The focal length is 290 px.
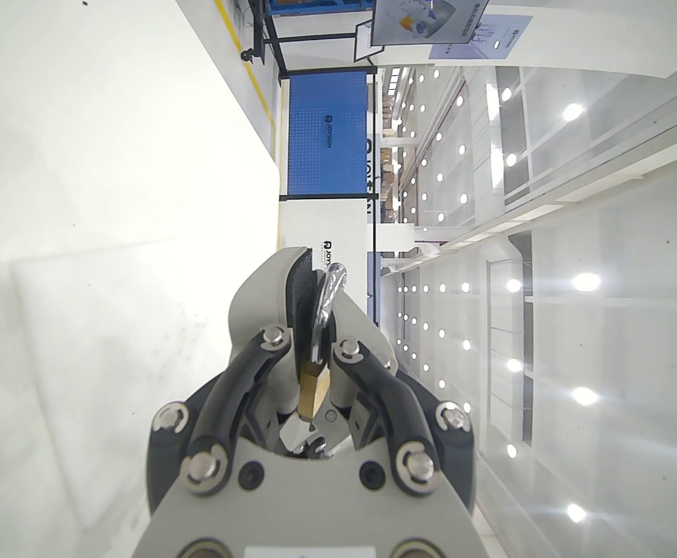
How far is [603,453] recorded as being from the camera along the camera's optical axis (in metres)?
5.16

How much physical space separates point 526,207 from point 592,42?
15.059ft

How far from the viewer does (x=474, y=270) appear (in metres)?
8.34

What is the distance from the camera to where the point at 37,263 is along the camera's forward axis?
0.15m

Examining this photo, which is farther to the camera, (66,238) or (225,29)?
(225,29)

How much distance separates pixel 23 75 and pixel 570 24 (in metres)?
4.00

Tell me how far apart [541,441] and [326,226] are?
23.707 ft

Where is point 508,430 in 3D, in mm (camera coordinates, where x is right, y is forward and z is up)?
(4355, 7383, -3872)

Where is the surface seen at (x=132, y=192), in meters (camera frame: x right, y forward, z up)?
(-0.174, 0.225, 0.073)

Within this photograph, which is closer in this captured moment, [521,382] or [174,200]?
[174,200]

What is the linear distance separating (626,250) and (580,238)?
0.98 m

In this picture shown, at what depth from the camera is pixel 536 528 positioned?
632.2 cm

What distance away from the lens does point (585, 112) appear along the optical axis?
17.529 ft

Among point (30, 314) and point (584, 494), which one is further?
point (584, 494)

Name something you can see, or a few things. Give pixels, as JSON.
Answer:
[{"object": "silver shackle", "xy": [329, 293]}]

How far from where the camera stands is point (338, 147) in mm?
3096

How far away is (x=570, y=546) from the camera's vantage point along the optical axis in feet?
17.88

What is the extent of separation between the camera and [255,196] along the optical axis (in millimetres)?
545
